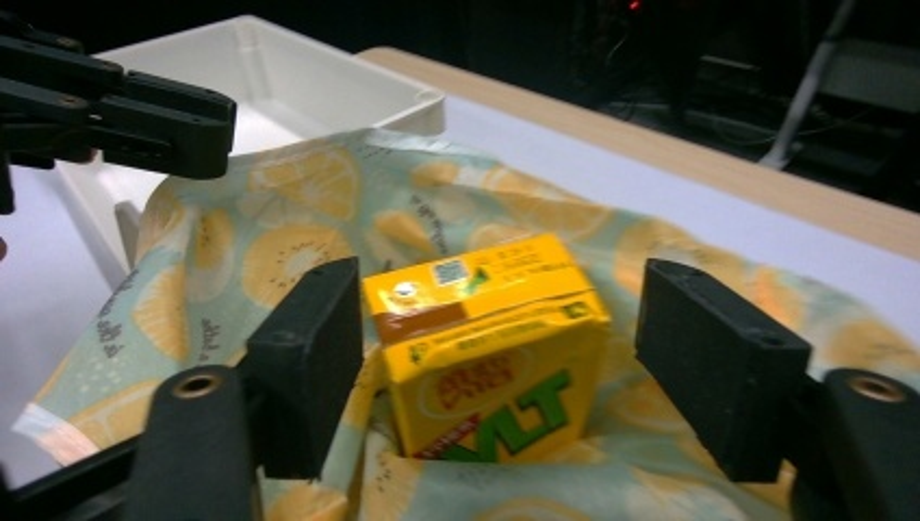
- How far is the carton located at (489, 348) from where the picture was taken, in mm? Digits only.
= 127
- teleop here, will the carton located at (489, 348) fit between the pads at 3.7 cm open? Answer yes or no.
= No
